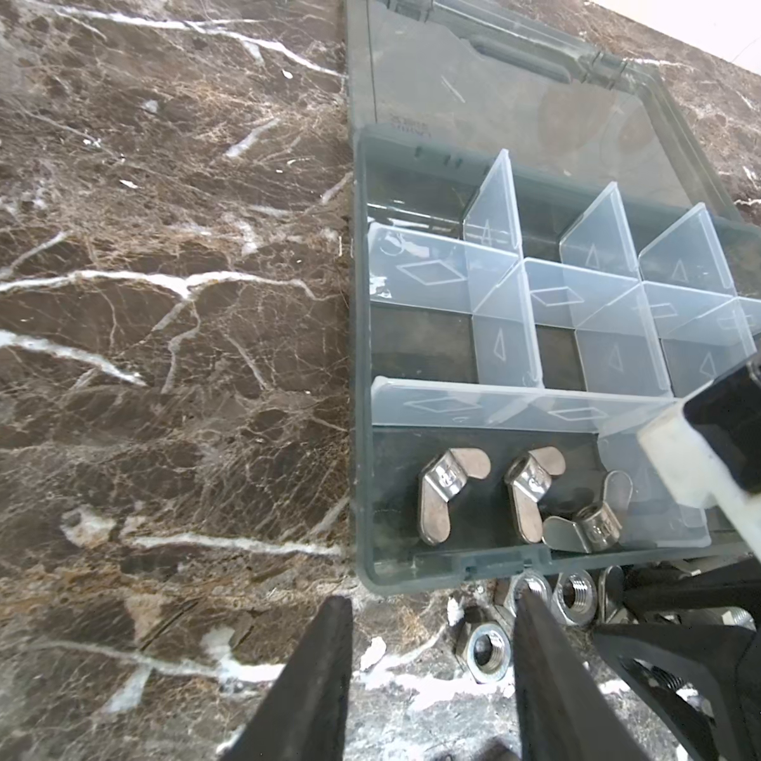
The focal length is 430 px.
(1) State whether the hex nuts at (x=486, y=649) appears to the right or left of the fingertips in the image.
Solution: Right.
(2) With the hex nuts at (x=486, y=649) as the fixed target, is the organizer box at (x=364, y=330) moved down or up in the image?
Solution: Down.
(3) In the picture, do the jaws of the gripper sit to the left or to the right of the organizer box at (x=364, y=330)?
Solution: Right.
